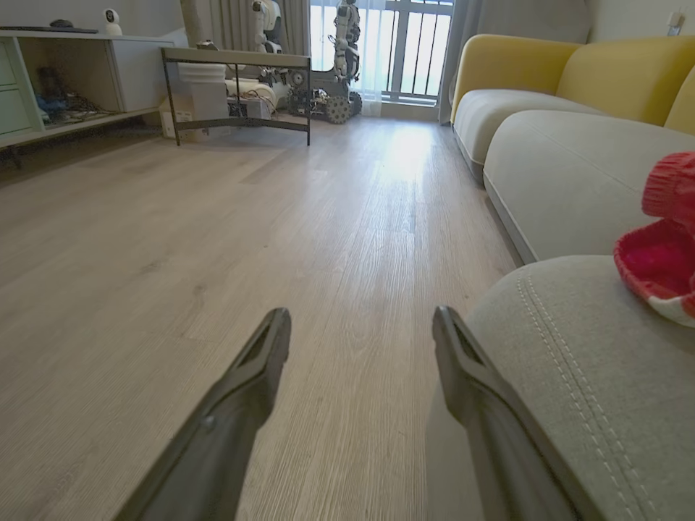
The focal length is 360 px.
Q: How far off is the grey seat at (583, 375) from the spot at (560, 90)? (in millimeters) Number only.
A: 2583
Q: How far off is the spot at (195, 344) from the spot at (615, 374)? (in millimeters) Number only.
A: 660
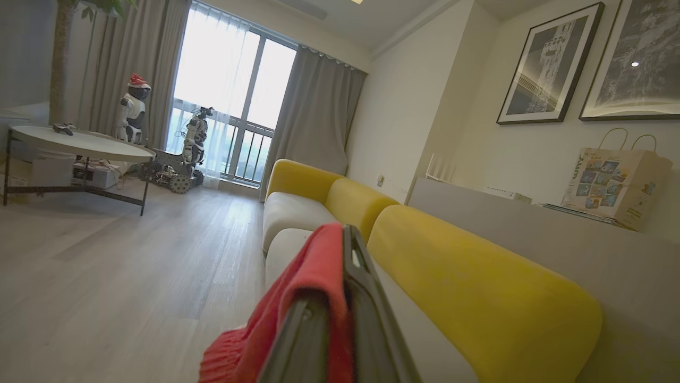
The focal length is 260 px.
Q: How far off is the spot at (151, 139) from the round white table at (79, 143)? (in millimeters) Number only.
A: 1513
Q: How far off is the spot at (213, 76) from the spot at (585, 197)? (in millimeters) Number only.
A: 3747
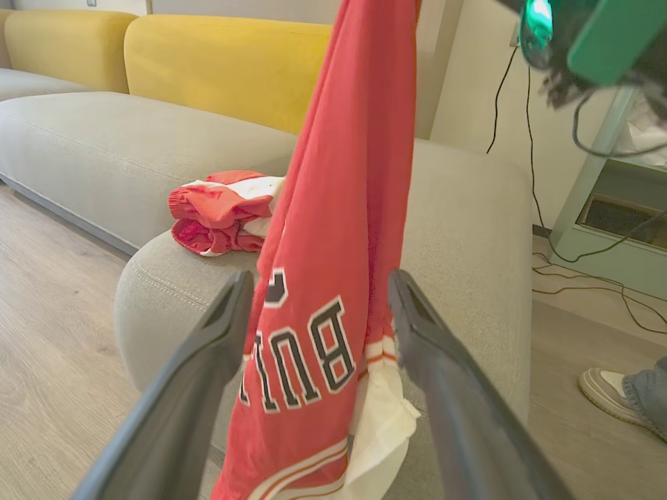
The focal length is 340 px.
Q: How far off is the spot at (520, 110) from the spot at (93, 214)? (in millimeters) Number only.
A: 1477
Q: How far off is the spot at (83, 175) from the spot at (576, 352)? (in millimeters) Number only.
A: 1395
